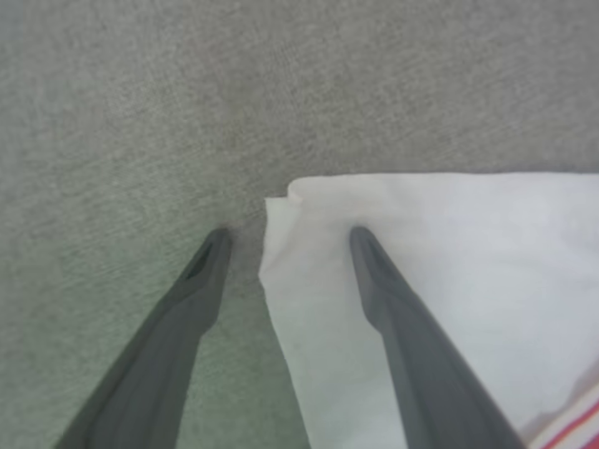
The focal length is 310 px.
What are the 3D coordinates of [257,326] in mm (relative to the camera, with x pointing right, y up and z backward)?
(-14, -35, -105)

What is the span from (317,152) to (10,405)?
0.466 feet

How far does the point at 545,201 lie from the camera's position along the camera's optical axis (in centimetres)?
10.2

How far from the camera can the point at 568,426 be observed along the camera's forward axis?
0.372 feet

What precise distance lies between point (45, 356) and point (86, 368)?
1.5 cm

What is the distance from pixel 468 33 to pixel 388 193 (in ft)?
0.20

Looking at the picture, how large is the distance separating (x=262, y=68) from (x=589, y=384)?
17.1cm

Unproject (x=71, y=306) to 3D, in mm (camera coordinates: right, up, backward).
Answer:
(-77, -28, -102)

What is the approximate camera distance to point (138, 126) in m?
0.10

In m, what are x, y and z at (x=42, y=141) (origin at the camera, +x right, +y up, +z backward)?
(-0.086, 0.028, -0.098)

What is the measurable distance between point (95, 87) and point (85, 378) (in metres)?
0.10

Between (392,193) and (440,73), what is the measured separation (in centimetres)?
4.4

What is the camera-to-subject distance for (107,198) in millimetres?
100

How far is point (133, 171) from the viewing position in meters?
0.10

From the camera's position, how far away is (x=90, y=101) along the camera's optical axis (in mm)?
98

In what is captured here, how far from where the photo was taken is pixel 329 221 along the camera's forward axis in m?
0.10

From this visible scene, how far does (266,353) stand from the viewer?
106 millimetres

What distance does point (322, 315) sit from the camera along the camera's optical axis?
10.5cm
